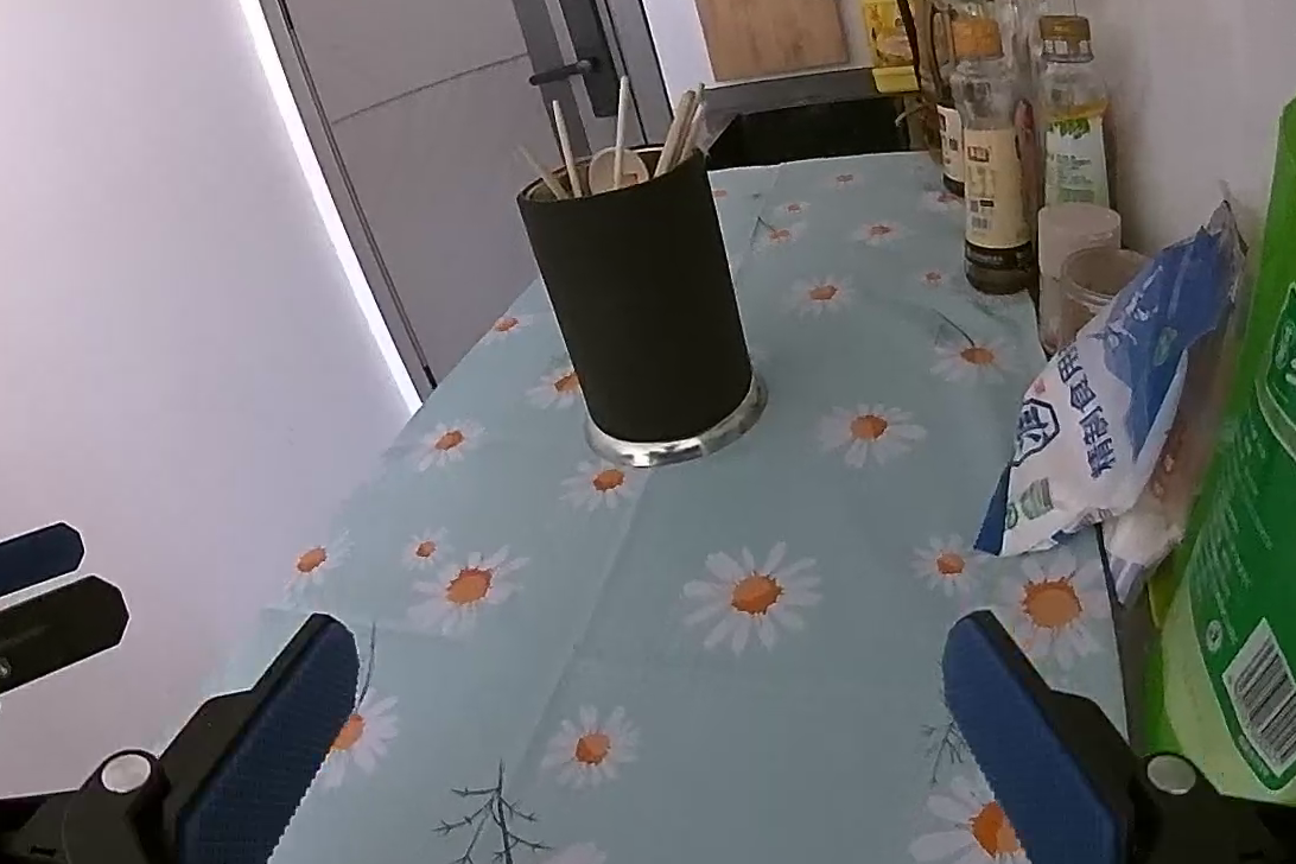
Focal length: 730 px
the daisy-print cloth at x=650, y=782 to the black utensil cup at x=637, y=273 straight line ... 24 centimetres
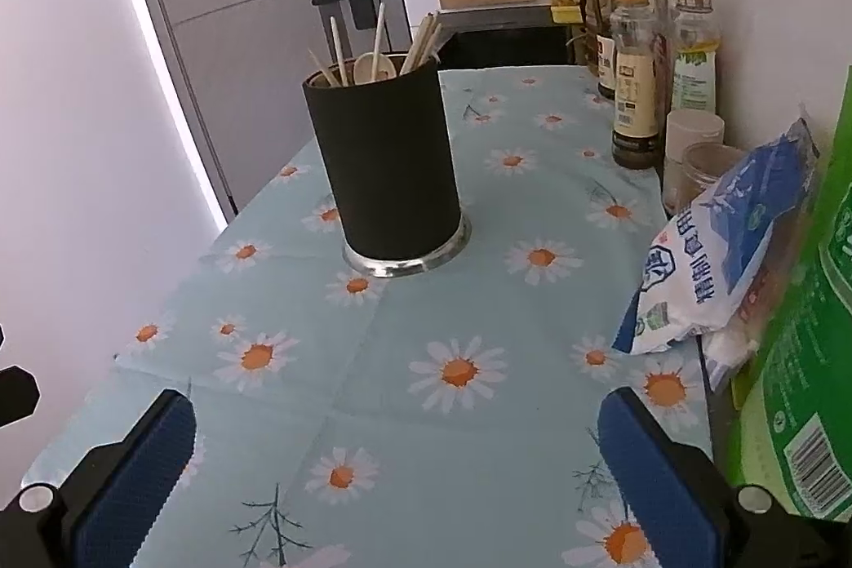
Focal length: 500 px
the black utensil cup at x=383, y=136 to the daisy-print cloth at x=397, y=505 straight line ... 25 centimetres
